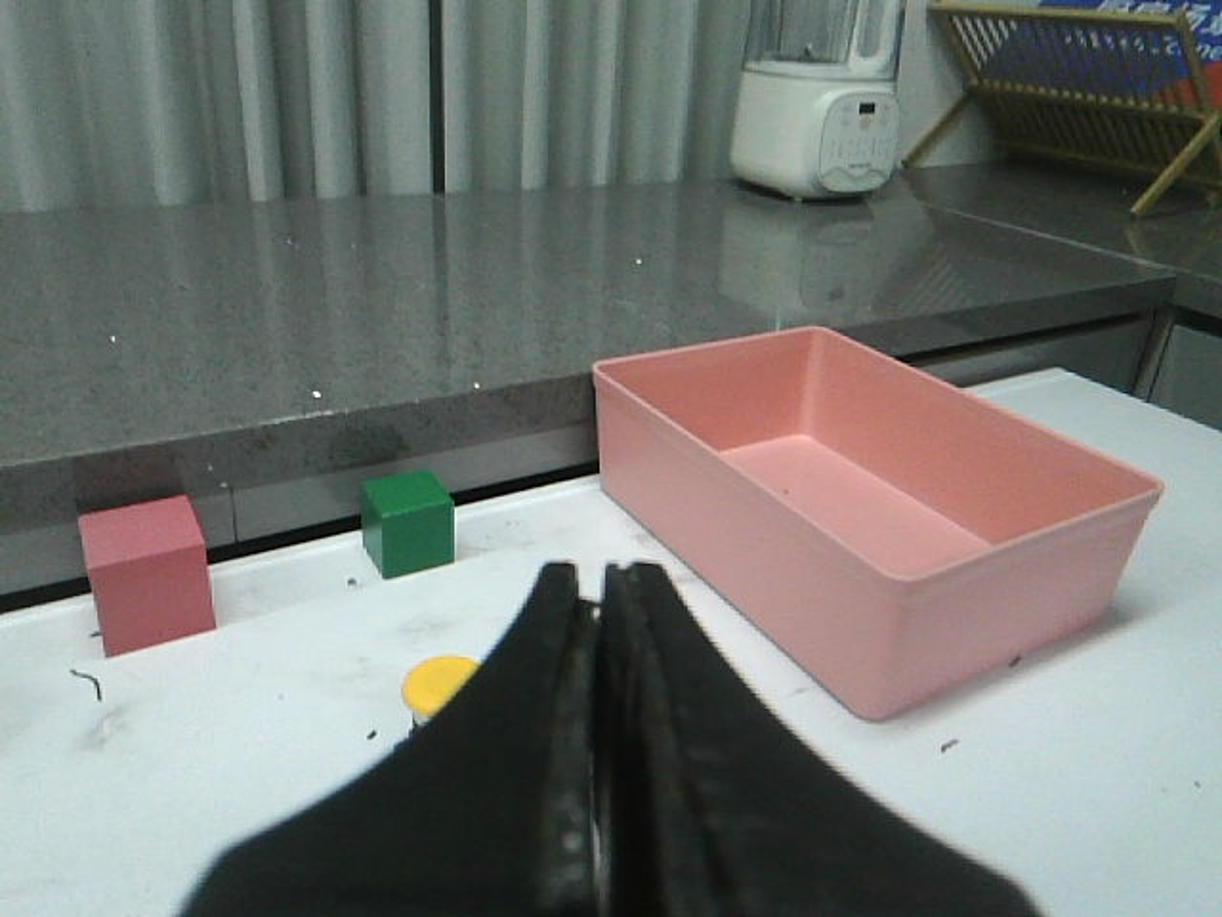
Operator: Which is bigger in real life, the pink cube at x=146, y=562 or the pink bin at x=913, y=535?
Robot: the pink bin
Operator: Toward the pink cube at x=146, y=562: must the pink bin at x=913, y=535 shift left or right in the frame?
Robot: left
